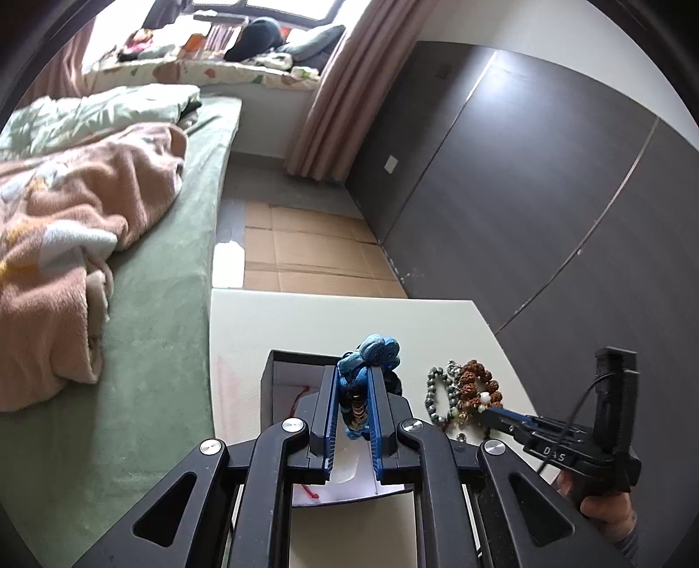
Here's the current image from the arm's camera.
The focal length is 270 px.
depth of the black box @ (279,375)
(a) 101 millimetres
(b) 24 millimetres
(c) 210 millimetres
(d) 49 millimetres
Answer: (c) 210 millimetres
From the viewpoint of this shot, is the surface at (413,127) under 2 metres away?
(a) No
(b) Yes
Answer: (b) Yes
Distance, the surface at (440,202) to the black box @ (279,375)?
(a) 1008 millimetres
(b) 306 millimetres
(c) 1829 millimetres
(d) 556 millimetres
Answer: (a) 1008 millimetres
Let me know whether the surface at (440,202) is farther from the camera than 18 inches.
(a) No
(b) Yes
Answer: (b) Yes
